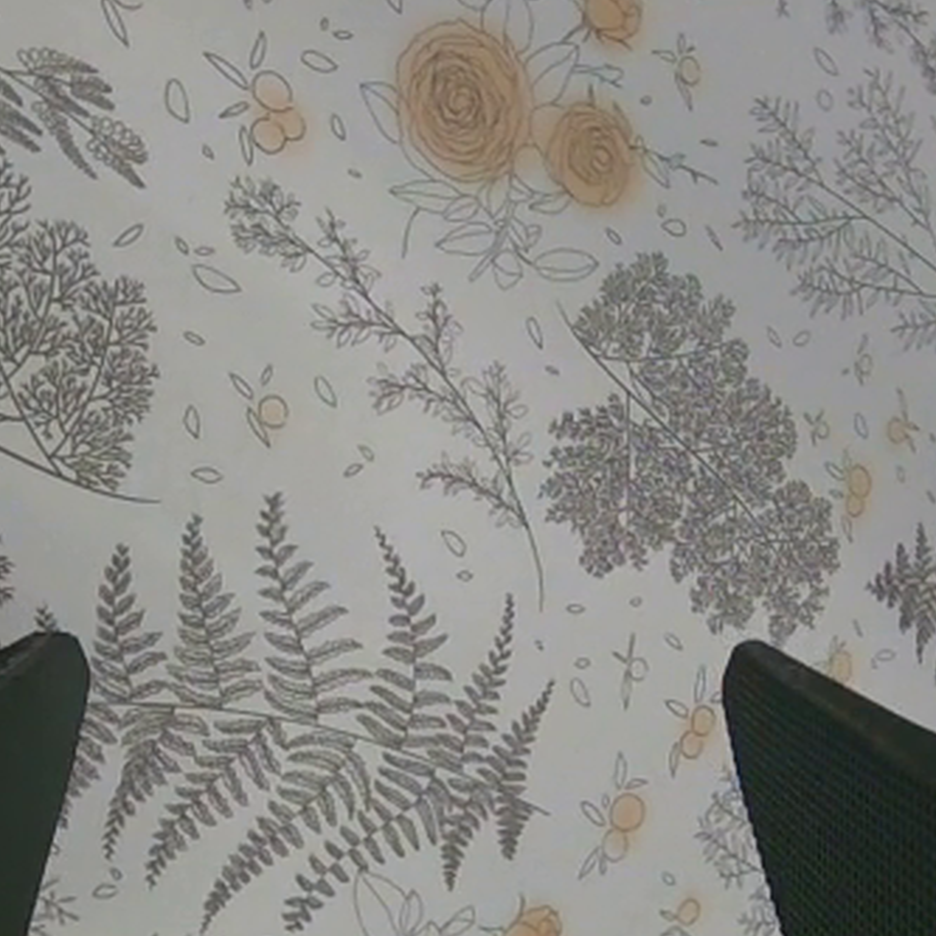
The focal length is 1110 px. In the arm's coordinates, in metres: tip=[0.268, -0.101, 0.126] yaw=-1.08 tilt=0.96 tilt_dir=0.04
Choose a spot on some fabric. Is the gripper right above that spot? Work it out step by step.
Fabric: at (417, 296)
Where the gripper would land: (141, 596)
Offset right in the picture ~ 0.067 m
Offset up in the picture ~ 0.071 m
Picture right, in the arm's axes = (cos(yaw), sin(yaw)) = (cos(-1.08), sin(-1.08)) = (0.471, -0.882)
Picture up, in the arm's axes = (-sin(yaw), cos(yaw)) = (0.882, 0.471)
Move = offset right * picture right + offset up * picture up = 0.067 * (0.471, -0.882) + 0.071 * (0.882, 0.471) = (0.094, -0.026) m
Goal = tip + move = (0.268, -0.101) + (0.094, -0.026) = (0.362, -0.127) m
Distance to move = sqrt(0.094**2 + (-0.026)**2) = 0.098 m
Lined up (within 0.02 m)? 0.098 >= 0.02, so no
